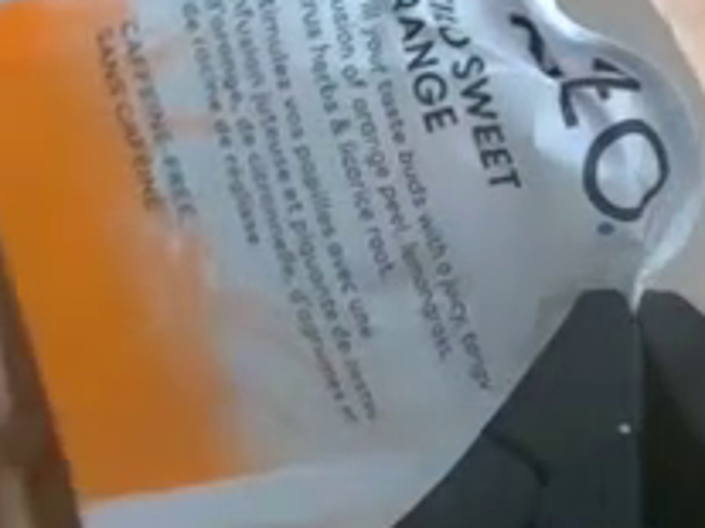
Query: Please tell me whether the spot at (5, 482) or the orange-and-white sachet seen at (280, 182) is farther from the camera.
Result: The spot at (5, 482).
